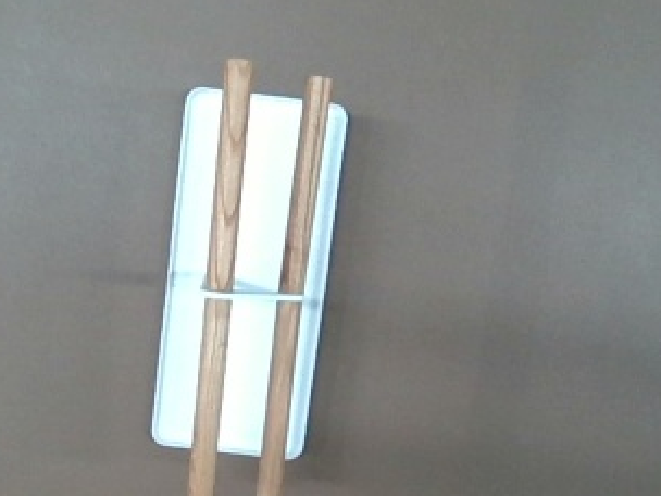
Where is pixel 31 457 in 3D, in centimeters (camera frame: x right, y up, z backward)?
(-21.1, -14.7, -56.5)

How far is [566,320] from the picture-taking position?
0.601 meters

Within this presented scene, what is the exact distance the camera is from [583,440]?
23.84 inches

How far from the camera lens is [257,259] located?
1.686 feet

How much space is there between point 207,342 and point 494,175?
0.249 metres

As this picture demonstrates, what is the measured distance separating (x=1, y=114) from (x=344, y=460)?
1.089 feet

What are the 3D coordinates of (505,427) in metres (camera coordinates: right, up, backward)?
(0.124, -0.128, -0.599)

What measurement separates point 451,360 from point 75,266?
0.268 meters

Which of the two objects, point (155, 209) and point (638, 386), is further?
point (638, 386)

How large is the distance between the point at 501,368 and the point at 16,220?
349 mm

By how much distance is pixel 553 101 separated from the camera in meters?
0.595

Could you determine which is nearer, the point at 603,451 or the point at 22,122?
the point at 22,122

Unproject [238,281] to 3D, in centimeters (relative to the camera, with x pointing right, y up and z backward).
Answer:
(-5.6, -2.1, -50.9)

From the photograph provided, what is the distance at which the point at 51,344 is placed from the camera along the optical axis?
0.564 meters

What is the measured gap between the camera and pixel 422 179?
58.8 centimetres

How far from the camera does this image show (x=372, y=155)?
22.96 inches

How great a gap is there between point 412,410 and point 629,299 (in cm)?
16.9

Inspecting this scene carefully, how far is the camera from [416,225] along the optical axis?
23.16 inches

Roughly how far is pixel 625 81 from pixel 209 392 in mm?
354

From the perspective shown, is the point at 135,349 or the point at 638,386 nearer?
the point at 135,349

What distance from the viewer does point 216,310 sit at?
1.460ft
